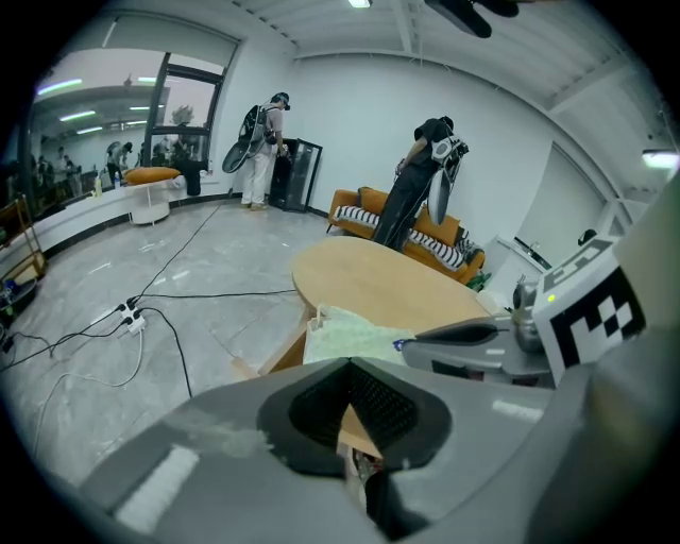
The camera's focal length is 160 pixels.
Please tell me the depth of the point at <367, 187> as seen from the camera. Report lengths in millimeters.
1939 millimeters
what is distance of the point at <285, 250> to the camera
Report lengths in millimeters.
1256 millimeters
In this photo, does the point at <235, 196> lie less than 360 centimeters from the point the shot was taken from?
yes
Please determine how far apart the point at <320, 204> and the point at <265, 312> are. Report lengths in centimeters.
203.0 centimeters
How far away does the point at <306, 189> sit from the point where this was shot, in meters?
2.163 meters
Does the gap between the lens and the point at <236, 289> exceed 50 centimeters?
yes
